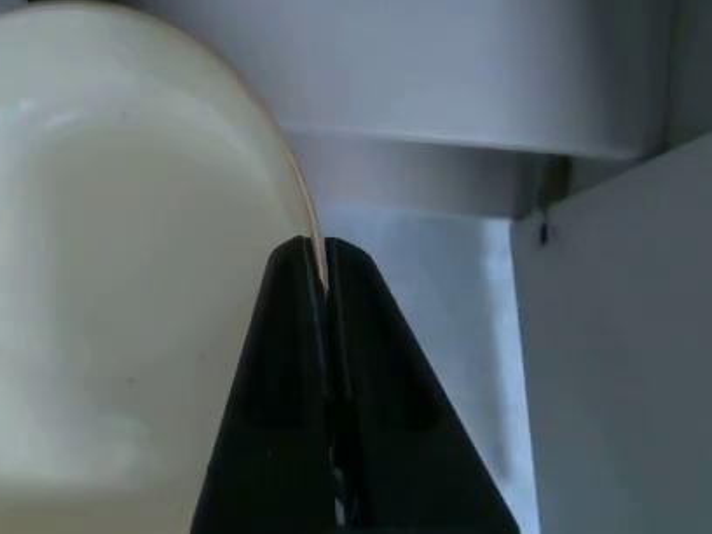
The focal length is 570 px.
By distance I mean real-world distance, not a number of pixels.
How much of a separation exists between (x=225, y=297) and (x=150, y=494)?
2.47 inches

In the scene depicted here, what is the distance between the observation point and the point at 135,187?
0.169 meters

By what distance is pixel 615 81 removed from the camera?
0.402m

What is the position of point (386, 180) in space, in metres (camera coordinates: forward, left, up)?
(0.661, -0.032, 0.098)

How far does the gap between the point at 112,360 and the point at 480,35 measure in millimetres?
344

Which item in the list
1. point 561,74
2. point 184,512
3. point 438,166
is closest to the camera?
point 184,512

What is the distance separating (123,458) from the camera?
0.165 m

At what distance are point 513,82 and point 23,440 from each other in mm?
366

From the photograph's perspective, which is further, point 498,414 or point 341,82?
point 498,414

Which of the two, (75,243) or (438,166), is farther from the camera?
(438,166)

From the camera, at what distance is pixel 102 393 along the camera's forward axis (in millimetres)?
169

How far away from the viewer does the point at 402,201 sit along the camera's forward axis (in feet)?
2.165

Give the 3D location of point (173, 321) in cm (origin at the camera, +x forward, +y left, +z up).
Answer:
(16.8, 5.5, -1.7)

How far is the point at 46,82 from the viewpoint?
0.161 m

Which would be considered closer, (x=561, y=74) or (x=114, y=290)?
(x=114, y=290)

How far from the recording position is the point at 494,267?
77.1 cm

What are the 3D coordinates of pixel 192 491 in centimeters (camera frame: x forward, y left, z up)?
(16.2, 4.8, -6.6)

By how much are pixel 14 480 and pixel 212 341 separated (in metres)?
0.074

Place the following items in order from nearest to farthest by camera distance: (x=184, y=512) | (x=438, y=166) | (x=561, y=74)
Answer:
(x=184, y=512) < (x=561, y=74) < (x=438, y=166)

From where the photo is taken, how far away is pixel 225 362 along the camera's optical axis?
16.3 cm

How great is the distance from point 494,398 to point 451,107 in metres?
0.489

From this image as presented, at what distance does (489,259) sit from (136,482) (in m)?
0.655

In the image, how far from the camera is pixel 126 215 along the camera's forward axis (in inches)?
6.67
